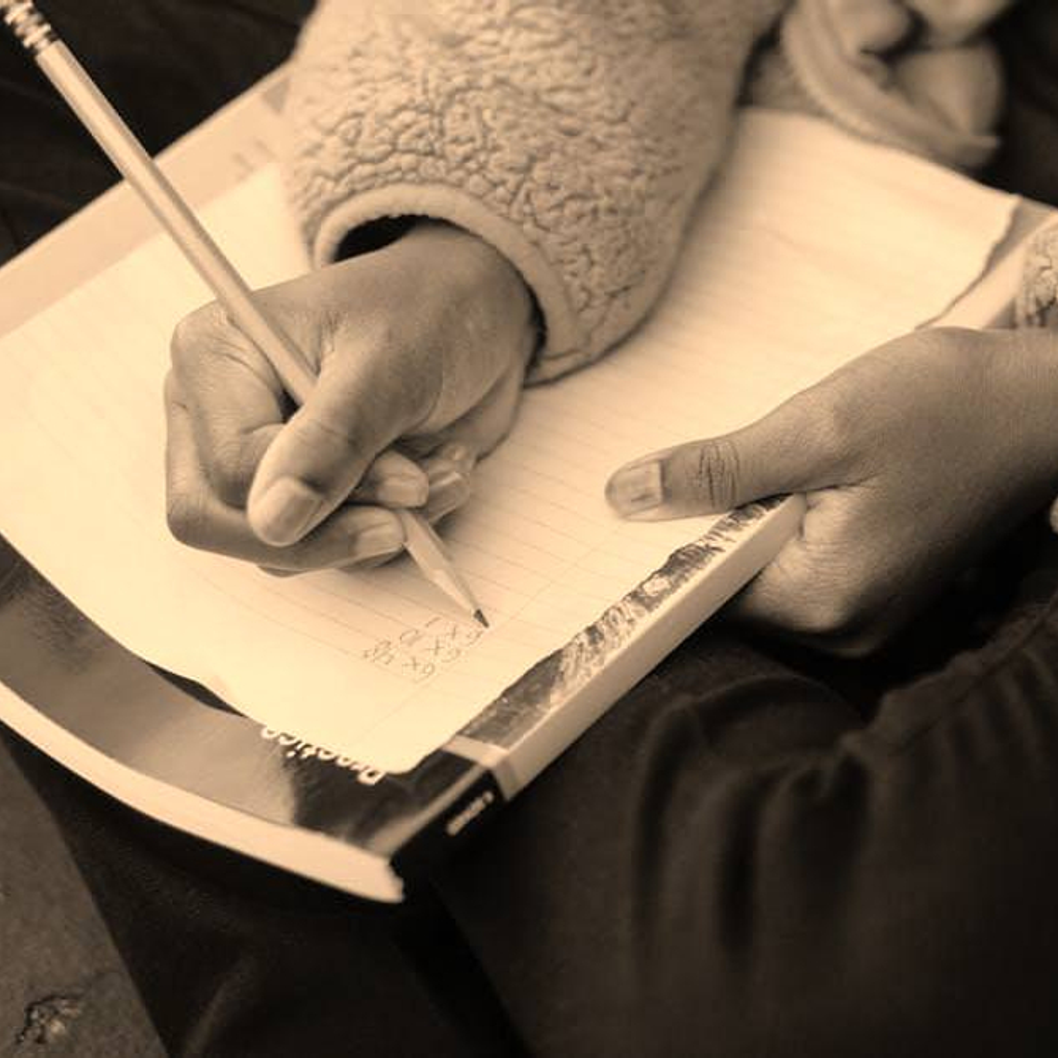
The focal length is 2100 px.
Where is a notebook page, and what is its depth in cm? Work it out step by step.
Pixel: (540, 494)
Edges: (37, 566), (984, 260)
Size in the image = sqrt((984 - 37)^2 + (566 - 260)^2) = 995 px
Actual size ≈ 25.0 cm
Depth = focal length * actual size / size in the image = 2100 * 25.0 / 995 = 52.8 cm
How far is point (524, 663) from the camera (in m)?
0.470
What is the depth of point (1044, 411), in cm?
51.1
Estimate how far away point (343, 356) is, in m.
0.491
